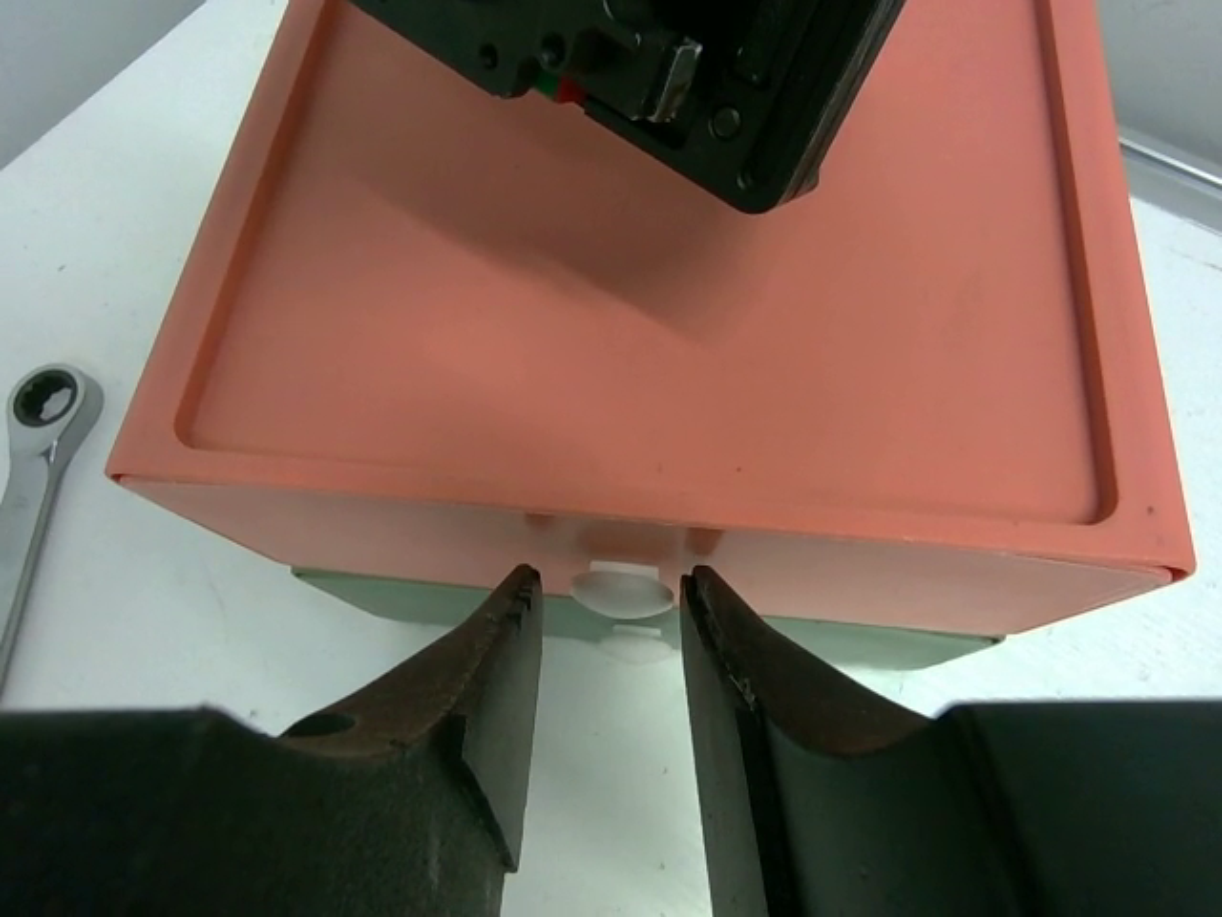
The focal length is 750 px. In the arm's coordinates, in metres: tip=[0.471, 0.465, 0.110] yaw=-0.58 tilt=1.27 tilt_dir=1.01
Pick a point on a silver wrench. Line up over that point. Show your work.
Silver wrench: at (58, 400)
Going straight down, the gripper lands at: (610, 581)
Error right in the image ≈ -0.238 m
Error up in the image ≈ 0.113 m
Image right, in the arm's axes = (cos(yaw), sin(yaw)) = (cos(-0.58), sin(-0.58)) = (0.836, -0.548)
Image up, in the arm's axes = (-sin(yaw), cos(yaw)) = (0.548, 0.836)
Move = error right * image right + error up * image up = -0.238 * (0.836, -0.548) + 0.113 * (0.548, 0.836) = (-0.137, 0.225) m
Target = tip + move = (0.471, 0.465) + (-0.137, 0.225) = (0.334, 0.690) m
Length of the move = sqrt((-0.137)^2 + 0.225^2) = 0.263 m
Lined up to begin with (within 0.02 m)? 0.263 >= 0.02, so no
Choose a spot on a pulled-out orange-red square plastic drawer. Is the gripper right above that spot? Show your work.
Pulled-out orange-red square plastic drawer: at (468, 344)
Going straight down, the gripper lands at: (610, 581)
Error right in the image ≈ -0.024 m
Error up in the image ≈ 0.038 m
Image right, in the arm's axes = (cos(yaw), sin(yaw)) = (cos(-0.58), sin(-0.58)) = (0.836, -0.548)
Image up, in the arm's axes = (-sin(yaw), cos(yaw)) = (0.548, 0.836)
Move = error right * image right + error up * image up = -0.024 * (0.836, -0.548) + 0.038 * (0.548, 0.836) = (0.001, 0.045) m
Target = tip + move = (0.471, 0.465) + (0.001, 0.045) = (0.472, 0.510) m
Length of the move = sqrt(0.001^2 + 0.045^2) = 0.045 m
Lined up (within 0.02 m)? 0.045 >= 0.02, so no
